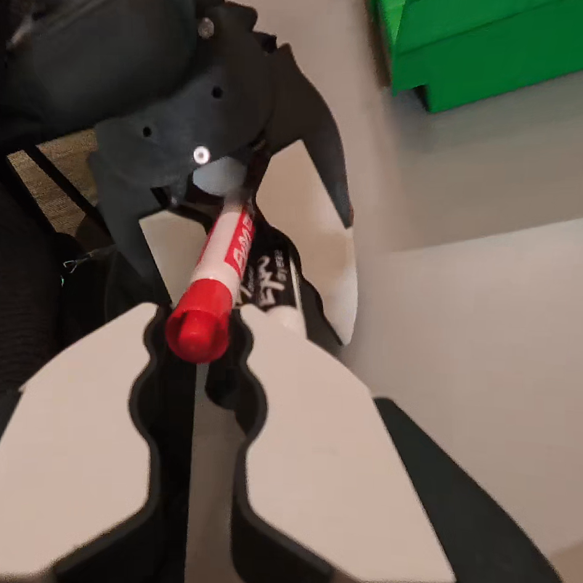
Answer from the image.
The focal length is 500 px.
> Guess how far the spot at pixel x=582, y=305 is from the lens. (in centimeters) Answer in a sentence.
I'd estimate 24.1 centimeters.
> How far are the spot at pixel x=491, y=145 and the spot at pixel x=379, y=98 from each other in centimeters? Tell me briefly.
Just about 7.6 centimeters.
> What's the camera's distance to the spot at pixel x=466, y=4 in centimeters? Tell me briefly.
Around 25.4 centimeters.
